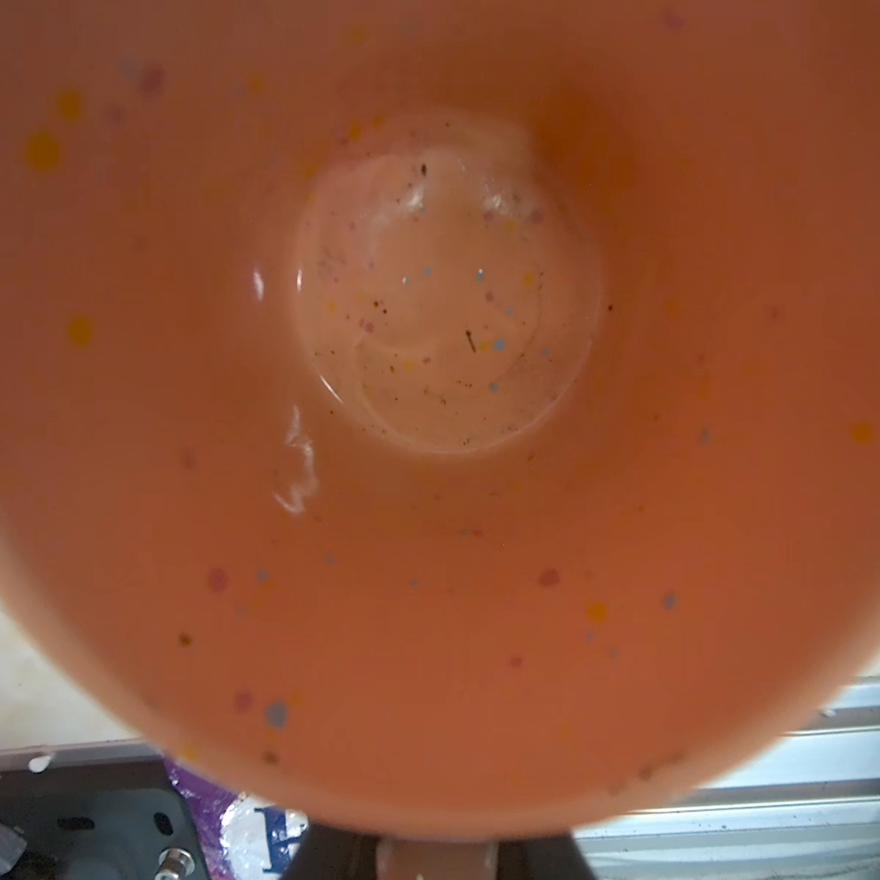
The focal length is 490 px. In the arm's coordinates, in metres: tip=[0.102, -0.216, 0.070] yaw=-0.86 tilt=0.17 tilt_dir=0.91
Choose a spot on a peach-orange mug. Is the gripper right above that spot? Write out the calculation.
Peach-orange mug: at (453, 358)
Spot straight below the gripper: (444, 545)
Offset right in the image ≈ 0.003 m
Offset up in the image ≈ 0.056 m
Image right, in the arm's axes = (cos(yaw), sin(yaw)) = (cos(-0.86), sin(-0.86)) = (0.652, -0.758)
Image up, in the arm's axes = (-sin(yaw), cos(yaw)) = (0.758, 0.652)
Move = offset right × image right + offset up × image up = 0.003 × (0.652, -0.758) + 0.056 × (0.758, 0.652) = (0.044, 0.034) m
New position = tip + move = (0.102, -0.216) + (0.044, 0.034) = (0.146, -0.182) m
Length of the move = √(0.044² + 0.034²) = 0.056 m
Lined up (within 0.02 m)? 0.056 ≥ 0.02, so no
